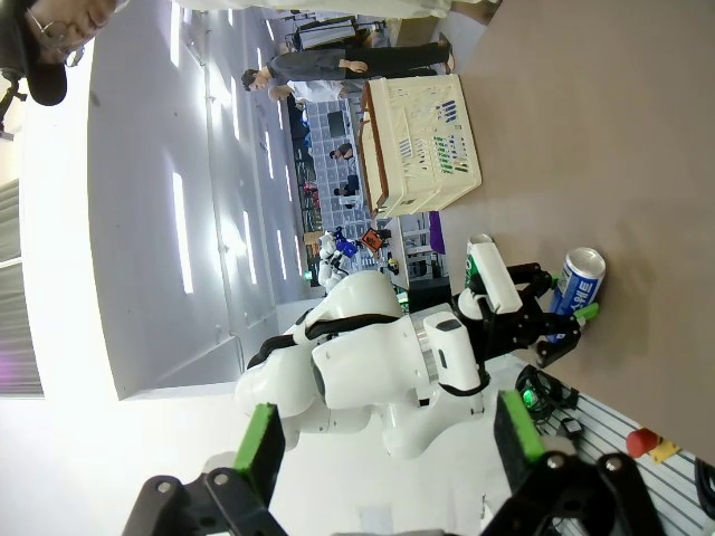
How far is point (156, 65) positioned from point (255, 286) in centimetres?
264.9

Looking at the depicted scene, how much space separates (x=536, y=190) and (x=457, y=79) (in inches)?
14.59

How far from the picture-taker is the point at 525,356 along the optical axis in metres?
0.691

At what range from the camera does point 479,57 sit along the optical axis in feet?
2.112

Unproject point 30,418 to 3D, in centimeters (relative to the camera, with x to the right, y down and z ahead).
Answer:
(-203.6, 86.8, 179.2)

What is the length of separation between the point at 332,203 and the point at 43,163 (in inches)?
157.31

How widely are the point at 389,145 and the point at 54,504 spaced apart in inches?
113.43

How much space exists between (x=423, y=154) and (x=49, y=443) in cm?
259.3

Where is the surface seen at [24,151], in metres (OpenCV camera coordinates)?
(-2.046, -0.777, 1.759)

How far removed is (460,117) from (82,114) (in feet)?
7.130

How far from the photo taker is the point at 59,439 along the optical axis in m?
1.796

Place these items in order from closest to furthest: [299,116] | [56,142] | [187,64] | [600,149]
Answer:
[600,149] < [56,142] < [187,64] < [299,116]

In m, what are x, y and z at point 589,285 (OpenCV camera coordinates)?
(0.260, 0.008, 0.404)

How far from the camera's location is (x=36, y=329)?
179.2cm

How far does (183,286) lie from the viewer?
2875 millimetres

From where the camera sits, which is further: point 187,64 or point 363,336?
point 187,64

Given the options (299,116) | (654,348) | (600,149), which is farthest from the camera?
(299,116)

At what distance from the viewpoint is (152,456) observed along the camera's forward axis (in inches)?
70.81

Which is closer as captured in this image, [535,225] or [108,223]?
[535,225]

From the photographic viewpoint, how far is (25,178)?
5.788ft

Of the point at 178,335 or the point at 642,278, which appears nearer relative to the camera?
the point at 642,278

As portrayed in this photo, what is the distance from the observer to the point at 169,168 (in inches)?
112.23

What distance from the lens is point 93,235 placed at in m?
1.863
